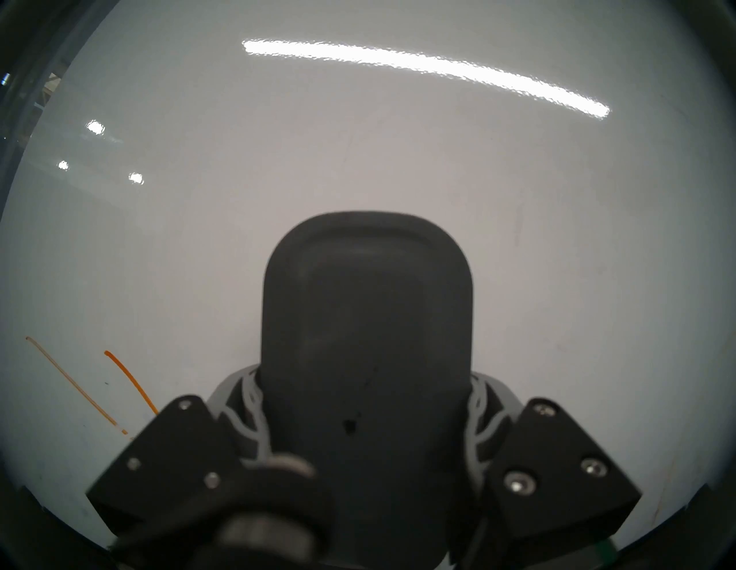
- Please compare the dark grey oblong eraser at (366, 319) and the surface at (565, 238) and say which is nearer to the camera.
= dark grey oblong eraser at (366, 319)
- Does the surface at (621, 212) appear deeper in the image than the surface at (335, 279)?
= Yes
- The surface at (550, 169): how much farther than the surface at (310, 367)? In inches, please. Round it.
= 5
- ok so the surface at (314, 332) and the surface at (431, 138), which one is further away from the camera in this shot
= surface at (431, 138)
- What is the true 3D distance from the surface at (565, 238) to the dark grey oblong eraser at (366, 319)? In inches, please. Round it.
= 8
